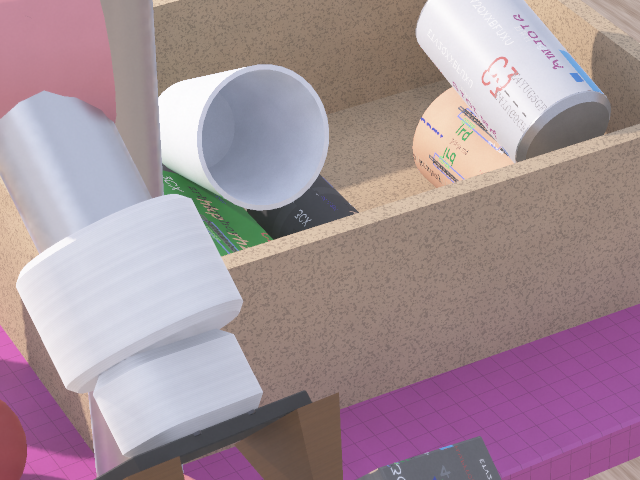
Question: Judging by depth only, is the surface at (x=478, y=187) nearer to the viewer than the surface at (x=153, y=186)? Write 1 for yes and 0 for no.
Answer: 0

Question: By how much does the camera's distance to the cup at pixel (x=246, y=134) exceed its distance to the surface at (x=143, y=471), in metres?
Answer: 0.65

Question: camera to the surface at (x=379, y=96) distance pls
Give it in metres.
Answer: 1.61

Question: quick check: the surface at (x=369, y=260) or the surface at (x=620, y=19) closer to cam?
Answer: surface at (x=369, y=260)

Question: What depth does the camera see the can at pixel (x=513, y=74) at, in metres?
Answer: 1.35

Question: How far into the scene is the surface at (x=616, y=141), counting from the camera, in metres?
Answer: 1.33

